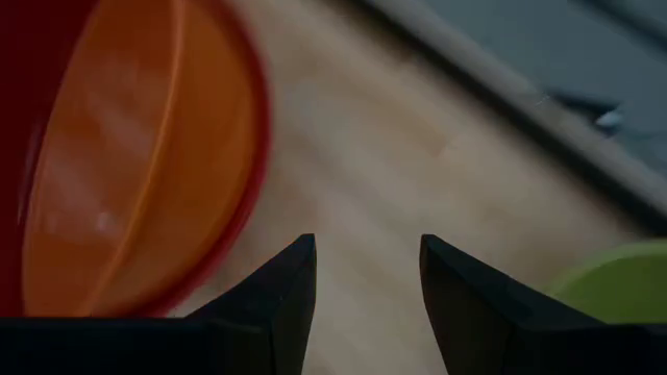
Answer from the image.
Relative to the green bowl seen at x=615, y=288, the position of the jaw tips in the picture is higher.
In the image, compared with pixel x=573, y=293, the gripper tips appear higher.
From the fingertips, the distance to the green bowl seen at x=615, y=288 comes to 7.7 in.
